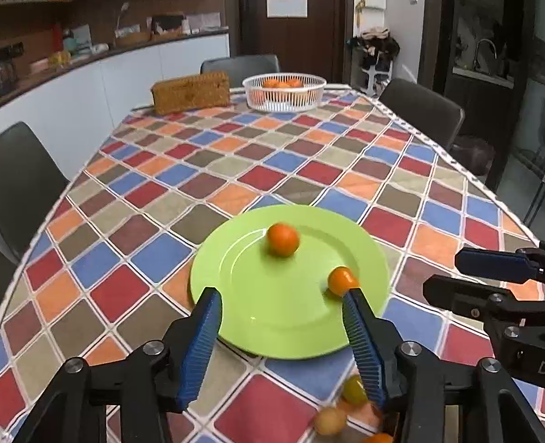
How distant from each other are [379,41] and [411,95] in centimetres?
139.6

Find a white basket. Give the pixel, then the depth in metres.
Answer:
(284, 92), 0.738 metres

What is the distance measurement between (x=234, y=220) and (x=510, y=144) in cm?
148.6

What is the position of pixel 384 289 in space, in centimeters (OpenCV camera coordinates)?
(11.7, 7.2, 27.8)

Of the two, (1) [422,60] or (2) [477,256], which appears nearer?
(2) [477,256]

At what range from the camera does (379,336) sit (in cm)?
8.2

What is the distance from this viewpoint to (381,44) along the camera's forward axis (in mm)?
1684

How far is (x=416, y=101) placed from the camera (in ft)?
2.305

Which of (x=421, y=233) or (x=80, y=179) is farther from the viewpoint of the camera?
(x=80, y=179)

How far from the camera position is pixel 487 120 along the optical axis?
1.800 meters

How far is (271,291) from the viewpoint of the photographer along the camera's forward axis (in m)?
0.304

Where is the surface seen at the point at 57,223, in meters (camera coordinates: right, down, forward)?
(-0.403, 0.004, 0.422)

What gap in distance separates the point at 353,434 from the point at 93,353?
27.0 cm

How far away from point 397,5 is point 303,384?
2387 millimetres

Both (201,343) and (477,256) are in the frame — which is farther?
(477,256)

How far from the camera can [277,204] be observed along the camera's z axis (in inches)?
17.03

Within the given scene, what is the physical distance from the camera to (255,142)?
0.618 metres

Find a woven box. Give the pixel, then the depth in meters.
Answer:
[191,92], 0.817 meters

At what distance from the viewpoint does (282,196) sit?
0.450 meters

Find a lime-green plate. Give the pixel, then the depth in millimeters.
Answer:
(239,263), 335 millimeters
